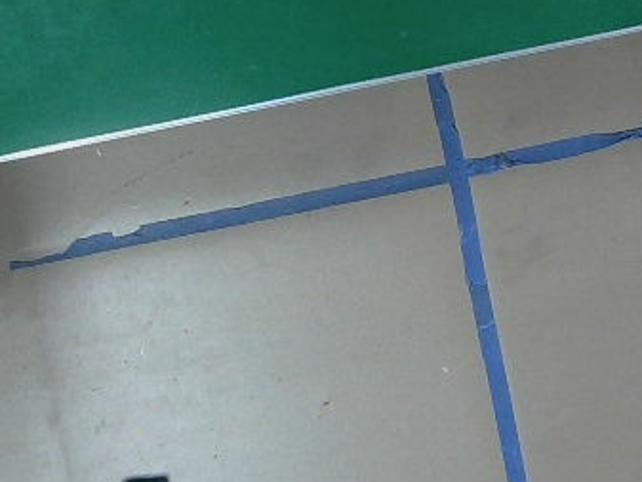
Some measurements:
quick q: point column 456, row 321 under 70 cm from the cam?
Answer:
Yes
Along the viewing direction, how far away is point column 56, row 172?
Answer:
49.6 cm
Is point column 376, row 206 or is point column 21, row 35 the farther one from the camera?
Answer:
Point column 376, row 206
How far is point column 21, row 35 away from point column 456, row 321?
Answer:
26.4 cm
How far into the scene is point column 639, row 397, counting from the camera?
Answer:
47.8 cm
camera distance: point column 362, row 25 less than point column 98, row 456?
Answer:
Yes
